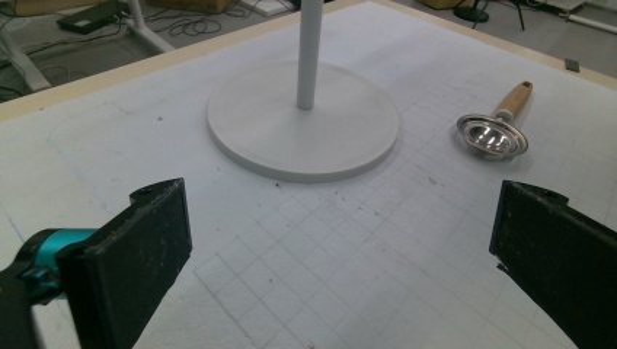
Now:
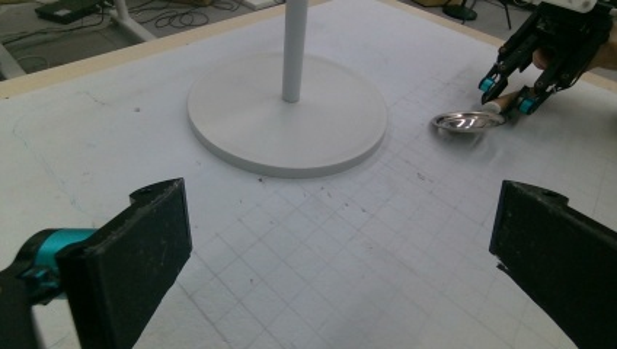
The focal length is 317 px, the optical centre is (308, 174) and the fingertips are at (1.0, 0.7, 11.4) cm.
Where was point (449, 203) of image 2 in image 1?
[460, 206]
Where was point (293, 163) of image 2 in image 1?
[308, 169]
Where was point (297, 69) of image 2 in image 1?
[312, 76]
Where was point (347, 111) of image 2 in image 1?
[359, 117]
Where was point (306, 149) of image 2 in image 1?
[320, 155]
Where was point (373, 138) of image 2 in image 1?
[385, 144]
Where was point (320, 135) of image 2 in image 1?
[334, 142]
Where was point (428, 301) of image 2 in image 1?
[440, 302]
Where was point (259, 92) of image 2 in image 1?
[275, 100]
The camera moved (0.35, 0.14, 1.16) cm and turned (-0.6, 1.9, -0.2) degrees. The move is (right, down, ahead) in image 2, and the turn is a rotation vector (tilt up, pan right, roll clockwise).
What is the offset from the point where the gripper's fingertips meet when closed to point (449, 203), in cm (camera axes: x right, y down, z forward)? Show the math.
Match in image 1: (460, 206)
Lens distortion: small
Corrected for the turn = (460, 206) rotated by (0.6, -1.9, 0.2) degrees = (447, 203)
Shift in x = 447 − 449 = -2 px, too small to triangulate
Estimated depth ≈ 27.4 cm
Right of the camera = (x − centre x) × depth ÷ focal length = (449 − 308) × 27.4 ÷ 317 = 12.2 cm
Down from the camera = (y − centre y) × depth ÷ focal length = (203 − 174) × 27.4 ÷ 317 = 2.5 cm
Offset = (right, down, depth) − fingertips = (12.2, 2.5, 27.4) − (1.0, 0.7, 11.4) = (11.2, 1.8, 16.0) cm
Between the fingers? no
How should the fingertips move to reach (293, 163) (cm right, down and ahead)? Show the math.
Match in image 1: (308, 169)
Lens distortion: small
Corrected for the turn = (308, 169) rotated by (0.6, -1.9, 0.2) degrees = (298, 166)
Shift in x = 298 − 293 = 5 px, too small to triangulate
Estimated depth ≈ 27.1 cm
Right of the camera = (x − centre x) × depth ÷ focal length = (293 − 308) × 27.1 ÷ 317 = -1.3 cm
Down from the camera = (y − centre y) × depth ÷ focal length = (163 − 174) × 27.1 ÷ 317 = -0.9 cm
Offset = (right, down, depth) − fingertips = (-1.3, -0.9, 27.1) − (1.0, 0.7, 11.4) = (-2.3, -1.6, 15.7) cm
Between the fingers? no
